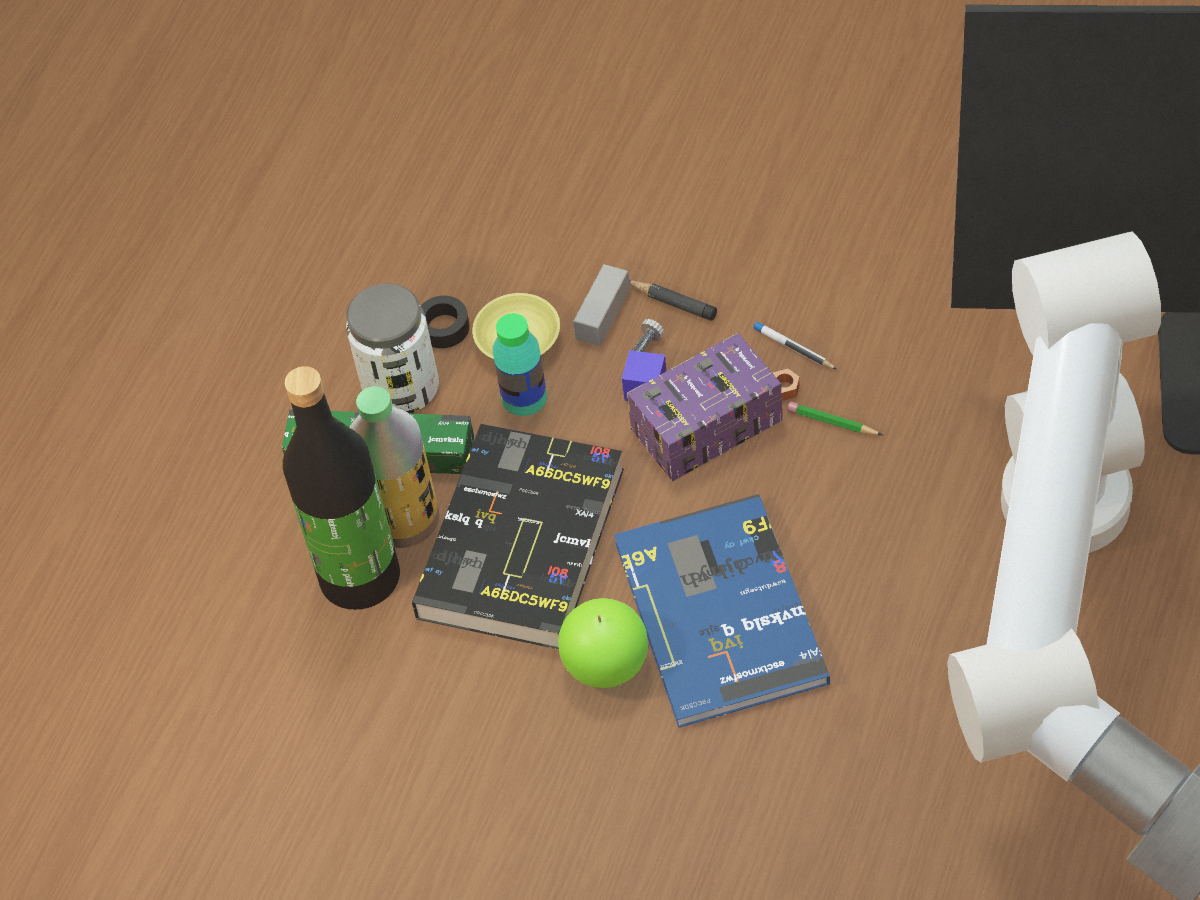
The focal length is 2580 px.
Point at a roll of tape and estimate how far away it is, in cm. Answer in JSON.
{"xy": [452, 331], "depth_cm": 252.0}
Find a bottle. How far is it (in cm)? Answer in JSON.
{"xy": [337, 500], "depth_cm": 222.2}
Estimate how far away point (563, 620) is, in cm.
231.3
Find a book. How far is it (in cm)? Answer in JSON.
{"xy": [519, 536], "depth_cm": 236.1}
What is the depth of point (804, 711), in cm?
226.6
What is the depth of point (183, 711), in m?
2.317
